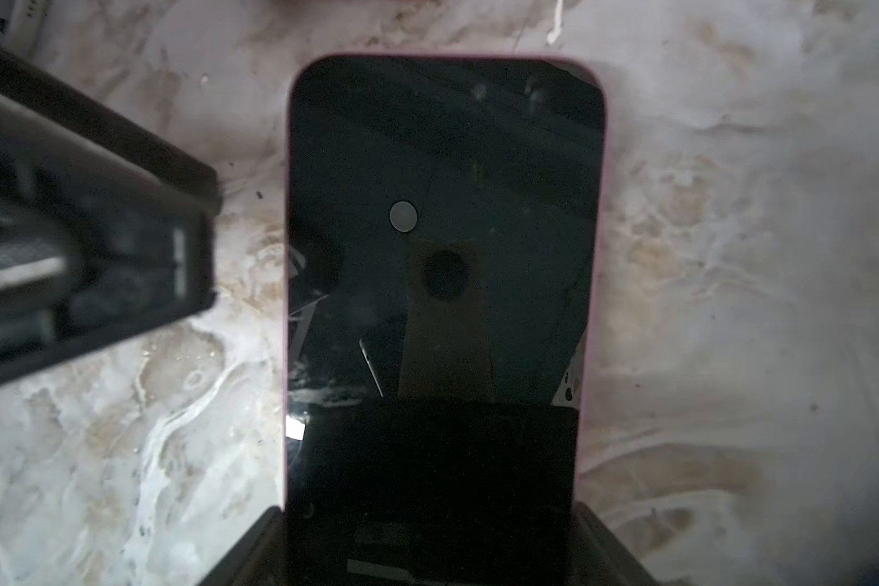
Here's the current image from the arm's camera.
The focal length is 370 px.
Is the phone at [446, 155] at a distance of less than 20 cm from the tips of the gripper fingers? Reply YES or NO.
YES.
